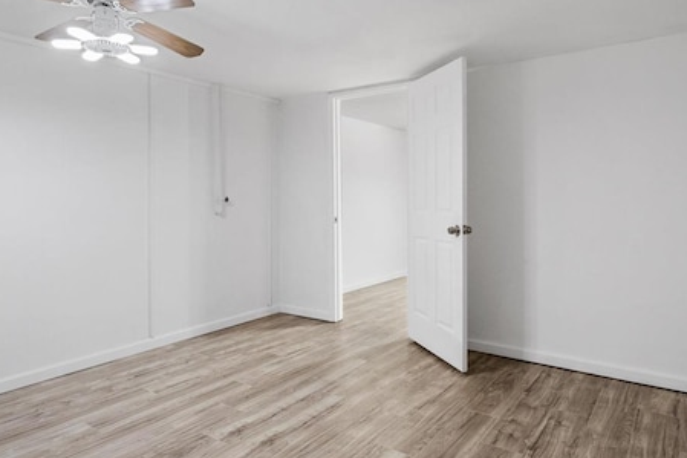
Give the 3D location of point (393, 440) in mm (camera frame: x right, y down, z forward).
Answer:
(257, 1052, 2332)

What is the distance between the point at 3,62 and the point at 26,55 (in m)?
0.15

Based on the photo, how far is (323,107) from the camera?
14.8ft

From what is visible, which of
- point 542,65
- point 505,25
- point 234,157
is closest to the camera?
point 505,25

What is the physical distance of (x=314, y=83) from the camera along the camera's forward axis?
411 centimetres

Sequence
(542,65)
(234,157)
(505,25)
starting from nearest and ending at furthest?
(505,25), (542,65), (234,157)

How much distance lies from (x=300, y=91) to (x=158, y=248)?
6.47 ft

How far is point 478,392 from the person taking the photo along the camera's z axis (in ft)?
9.41

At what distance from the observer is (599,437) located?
231 cm

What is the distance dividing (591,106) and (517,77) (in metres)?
0.57

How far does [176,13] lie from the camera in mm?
2504

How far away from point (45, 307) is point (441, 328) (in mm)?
2771

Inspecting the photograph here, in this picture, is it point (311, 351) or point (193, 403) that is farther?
point (311, 351)

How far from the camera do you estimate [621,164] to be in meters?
2.97

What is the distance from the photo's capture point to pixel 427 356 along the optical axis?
11.7 feet

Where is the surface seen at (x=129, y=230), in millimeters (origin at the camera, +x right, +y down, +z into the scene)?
(-1679, 3, 3643)

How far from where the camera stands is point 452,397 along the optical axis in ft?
9.23

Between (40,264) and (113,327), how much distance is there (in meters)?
0.73

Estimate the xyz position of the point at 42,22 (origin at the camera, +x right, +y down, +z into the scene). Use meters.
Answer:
(-1.79, -1.23, 2.70)

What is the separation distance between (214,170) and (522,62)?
2.82 meters

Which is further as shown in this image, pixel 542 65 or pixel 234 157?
pixel 234 157

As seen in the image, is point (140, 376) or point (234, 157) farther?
point (234, 157)

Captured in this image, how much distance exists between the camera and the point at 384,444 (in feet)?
7.52
